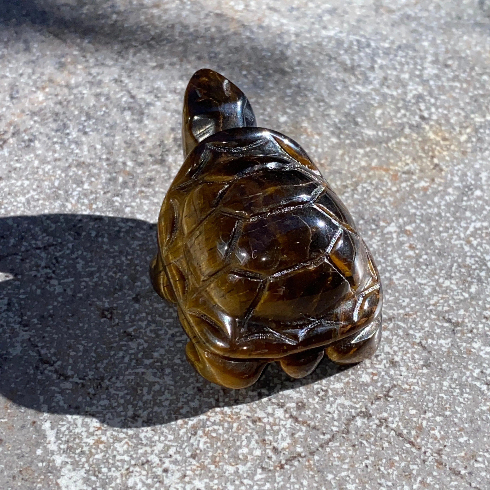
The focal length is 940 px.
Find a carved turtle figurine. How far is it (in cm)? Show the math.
Pixel: (260, 250)
Edges: (194, 76), (309, 373)
Size in the image = √((309 - 194)² + (373 - 76)²) = 318 px
Actual size ≈ 4.5 cm
Depth = focal length · actual size / size in the image = 940 · 4.5 / 318 = 13.3 cm
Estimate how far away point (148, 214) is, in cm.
16.6
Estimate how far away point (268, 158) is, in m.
0.138
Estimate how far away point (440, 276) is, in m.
0.160
